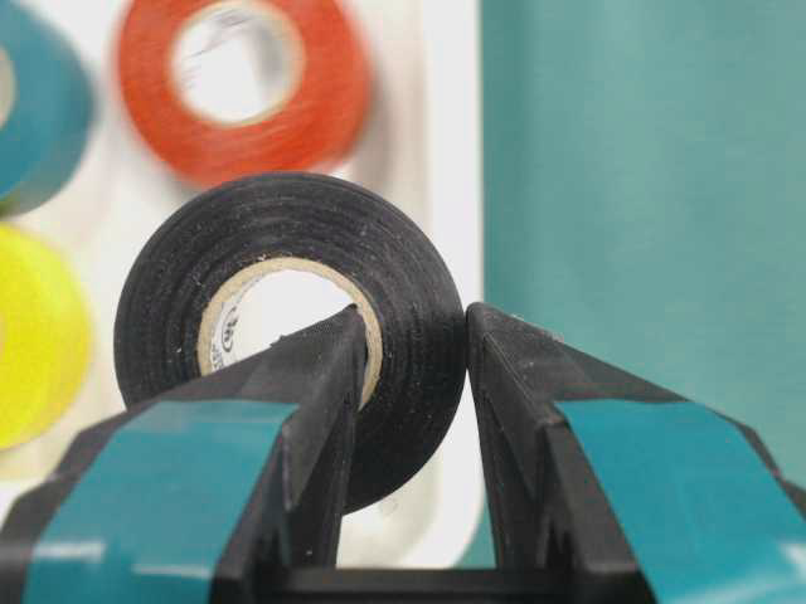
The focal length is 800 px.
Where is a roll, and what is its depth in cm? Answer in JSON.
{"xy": [239, 88], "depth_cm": 24.2}
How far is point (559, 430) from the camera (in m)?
0.089
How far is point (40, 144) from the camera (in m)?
0.235
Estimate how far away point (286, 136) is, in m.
0.224
